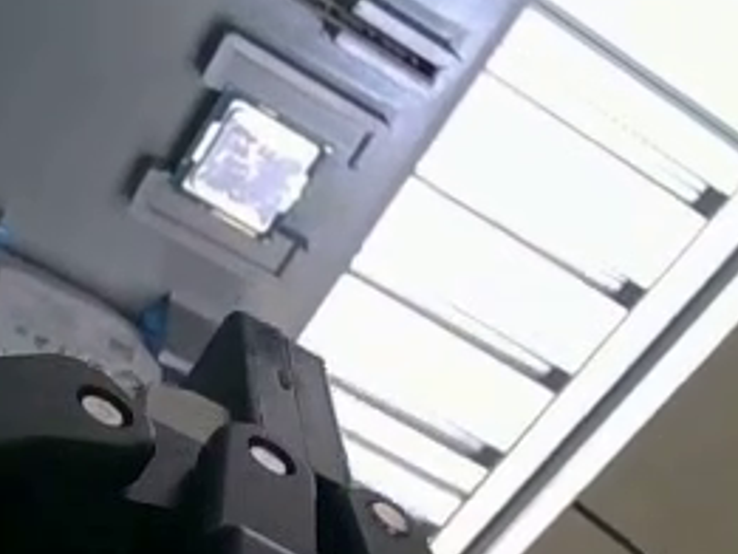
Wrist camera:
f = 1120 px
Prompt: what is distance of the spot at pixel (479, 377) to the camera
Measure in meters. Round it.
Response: ~0.41 meters

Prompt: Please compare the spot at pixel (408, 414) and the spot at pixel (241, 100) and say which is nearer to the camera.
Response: the spot at pixel (241, 100)

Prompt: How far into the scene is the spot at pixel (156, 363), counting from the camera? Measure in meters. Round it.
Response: ~0.35 meters

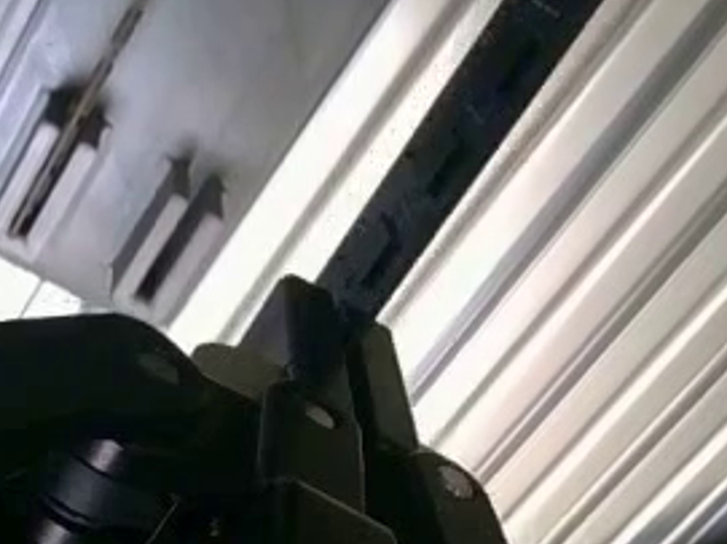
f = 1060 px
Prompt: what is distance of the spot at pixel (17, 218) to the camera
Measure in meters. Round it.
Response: ~0.26 meters

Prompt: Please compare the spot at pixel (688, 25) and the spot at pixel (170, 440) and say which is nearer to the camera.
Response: the spot at pixel (170, 440)

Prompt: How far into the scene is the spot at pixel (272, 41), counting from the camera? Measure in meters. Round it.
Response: ~0.28 meters

